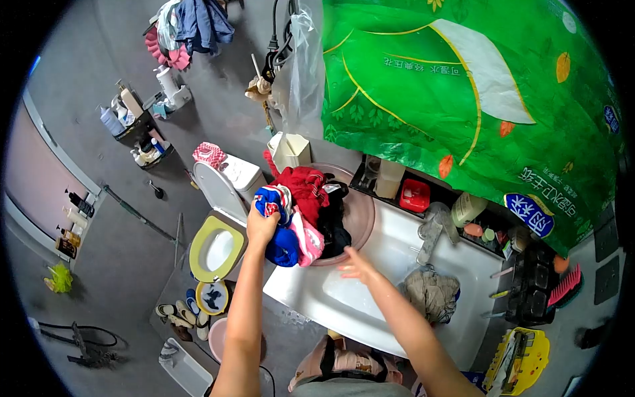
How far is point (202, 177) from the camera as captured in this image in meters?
1.010

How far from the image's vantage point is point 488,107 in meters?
0.190

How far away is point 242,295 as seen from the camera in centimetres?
36.6

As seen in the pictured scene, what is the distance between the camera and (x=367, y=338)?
0.501 metres

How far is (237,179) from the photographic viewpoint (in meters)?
0.928

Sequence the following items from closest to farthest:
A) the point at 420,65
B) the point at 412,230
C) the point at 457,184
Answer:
1. the point at 420,65
2. the point at 457,184
3. the point at 412,230

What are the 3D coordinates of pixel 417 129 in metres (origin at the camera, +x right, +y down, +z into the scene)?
(0.161, -0.112, 0.291)

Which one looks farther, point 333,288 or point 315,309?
point 333,288

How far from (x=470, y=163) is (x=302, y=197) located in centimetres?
41.5

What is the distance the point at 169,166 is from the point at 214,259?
683 millimetres

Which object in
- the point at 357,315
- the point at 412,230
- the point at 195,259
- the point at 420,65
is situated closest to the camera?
the point at 420,65

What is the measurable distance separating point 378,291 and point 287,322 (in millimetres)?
1050

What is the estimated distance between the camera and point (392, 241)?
69.9cm

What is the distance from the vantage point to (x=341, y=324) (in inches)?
21.05

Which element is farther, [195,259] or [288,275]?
[195,259]

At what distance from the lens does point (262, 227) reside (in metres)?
0.433

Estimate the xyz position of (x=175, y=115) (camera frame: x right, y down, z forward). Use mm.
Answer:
(-890, -523, 978)

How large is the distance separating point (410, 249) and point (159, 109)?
1.264m

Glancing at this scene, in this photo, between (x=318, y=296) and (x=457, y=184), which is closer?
(x=457, y=184)

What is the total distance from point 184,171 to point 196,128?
39.5cm

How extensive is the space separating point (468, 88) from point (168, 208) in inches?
67.74

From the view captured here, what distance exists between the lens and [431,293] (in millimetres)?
545

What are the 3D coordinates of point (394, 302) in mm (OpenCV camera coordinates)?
(168, 228, 386)
